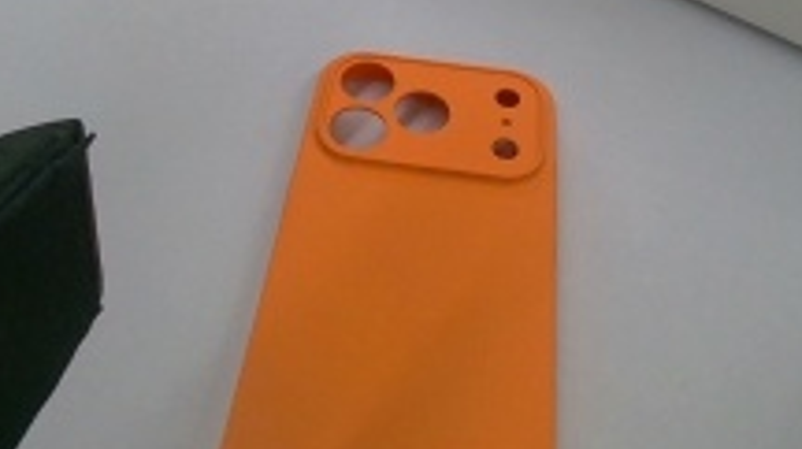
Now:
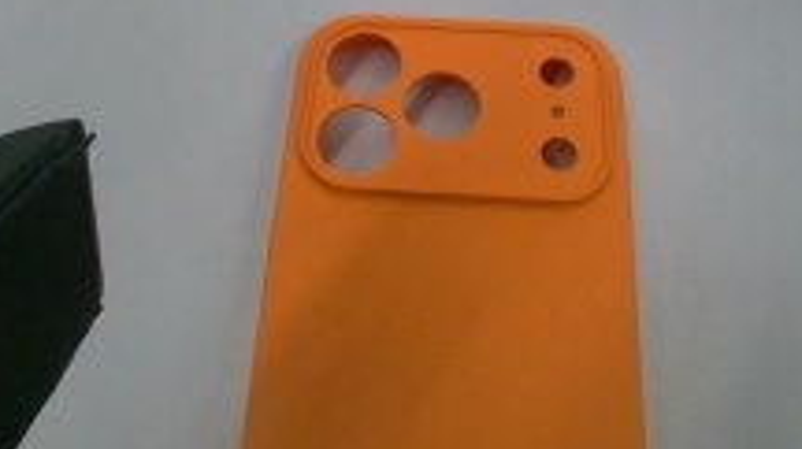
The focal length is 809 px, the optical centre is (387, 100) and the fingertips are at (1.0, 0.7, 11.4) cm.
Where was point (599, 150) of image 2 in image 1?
[535, 148]
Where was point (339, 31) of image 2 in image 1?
[350, 59]
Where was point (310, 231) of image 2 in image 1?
[318, 187]
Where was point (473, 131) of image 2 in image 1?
[443, 130]
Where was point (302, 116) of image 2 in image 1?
[319, 110]
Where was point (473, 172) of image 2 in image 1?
[442, 154]
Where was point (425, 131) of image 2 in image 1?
[408, 128]
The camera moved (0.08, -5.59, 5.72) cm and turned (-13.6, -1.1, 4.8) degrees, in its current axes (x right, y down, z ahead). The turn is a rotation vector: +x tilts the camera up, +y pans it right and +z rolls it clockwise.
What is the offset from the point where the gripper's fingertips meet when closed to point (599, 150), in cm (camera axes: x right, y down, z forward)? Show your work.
Match in image 1: (535, 148)
Lens distortion: small
Corrected for the turn = (535, 148) rotated by (13.6, 1.1, -4.8) degrees = (549, -59)
Shift in y = -59 - 150 = -209 px
Pixels from centre = -59 - 100 = -159 px
Depth = (focal length * move down - pixels from centre * move ahead) / shift = (809 * (-5.59) - (-159) * 5.72) / (-209) = (-4522.31 - (-909.48)) / (-209) = -3612.83 / (-209) = 17.3 cm
Right of the camera = (x - centre x) * depth / focal length = (599 - 387) * 17.3 / 809 = 4.5 cm
Down from the camera = (y - centre y) * depth / focal length = (150 - 100) * 17.3 / 809 = 1.1 cm
Offset = (right, down, depth) - fingertips = (4.5, 1.1, 17.3) - (1.0, 0.7, 11.4) = (3.5, 0.4, 5.9) cm
Would closing now pinch that exact spot? no
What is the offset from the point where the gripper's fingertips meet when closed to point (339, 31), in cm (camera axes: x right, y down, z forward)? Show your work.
Match in image 1: (350, 59)
Lens distortion: small
Corrected for the turn = (350, 59) rotated by (13.6, 1.1, -4.8) degrees = (353, -137)
Shift in y = -137 - 31 = -168 px
Pixels from centre = -137 - 100 = -237 px
Depth = (focal length * move down - pixels from centre * move ahead) / shift = (809 * (-5.59) - (-237) * 5.72) / (-168) = (-4522.31 - (-1355.64)) / (-168) = -3166.67 / (-168) = 18.8 cm
Right of the camera = (x - centre x) * depth / focal length = (339 - 387) * 18.8 / 809 = -1.1 cm
Down from the camera = (y - centre y) * depth / focal length = (31 - 100) * 18.8 / 809 = -1.6 cm
Offset = (right, down, depth) - fingertips = (-1.1, -1.6, 18.8) - (1.0, 0.7, 11.4) = (-2.1, -2.3, 7.4) cm
Would closing now pinch that exact spot? no
